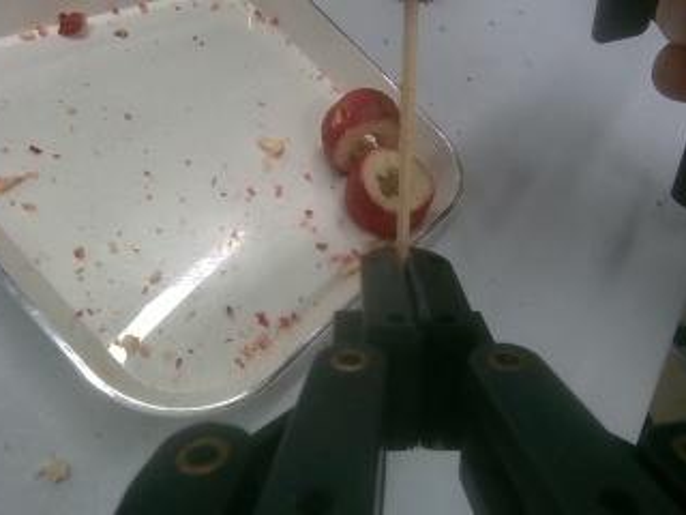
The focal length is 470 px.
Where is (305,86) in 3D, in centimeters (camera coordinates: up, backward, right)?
(7.1, -19.4, -1.6)

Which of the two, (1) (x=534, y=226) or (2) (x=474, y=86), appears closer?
(1) (x=534, y=226)

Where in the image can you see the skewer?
(408, 129)

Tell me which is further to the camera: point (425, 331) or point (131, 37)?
point (131, 37)

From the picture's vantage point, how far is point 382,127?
0.546 ft

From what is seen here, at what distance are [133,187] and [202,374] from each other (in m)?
0.06

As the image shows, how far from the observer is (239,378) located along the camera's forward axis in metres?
0.13

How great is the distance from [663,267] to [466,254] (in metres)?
0.13

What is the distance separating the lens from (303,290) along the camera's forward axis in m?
0.15

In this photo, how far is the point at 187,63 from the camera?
177mm

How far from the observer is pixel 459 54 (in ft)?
0.83

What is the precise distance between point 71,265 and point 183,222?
33 mm

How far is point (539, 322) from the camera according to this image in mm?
187

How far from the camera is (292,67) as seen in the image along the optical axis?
197mm

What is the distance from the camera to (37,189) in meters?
0.14

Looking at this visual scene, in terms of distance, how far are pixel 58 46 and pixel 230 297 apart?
0.348 feet

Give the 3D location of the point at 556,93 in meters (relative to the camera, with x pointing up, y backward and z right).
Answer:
(0.098, -0.273, 0.127)

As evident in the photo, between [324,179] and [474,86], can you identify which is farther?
[474,86]
